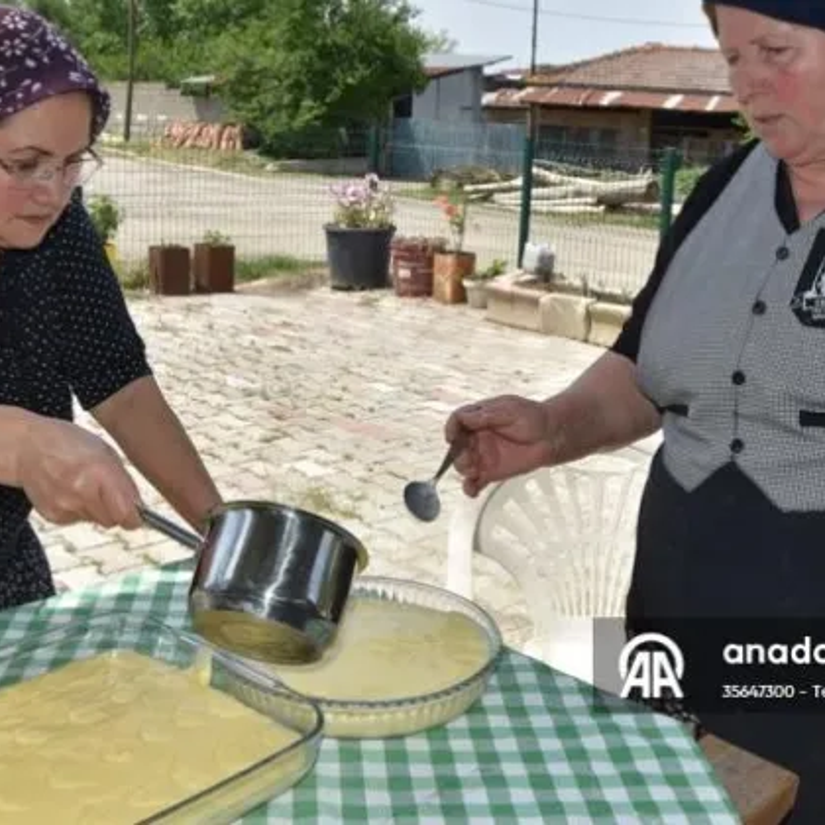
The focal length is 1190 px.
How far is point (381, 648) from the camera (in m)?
1.25
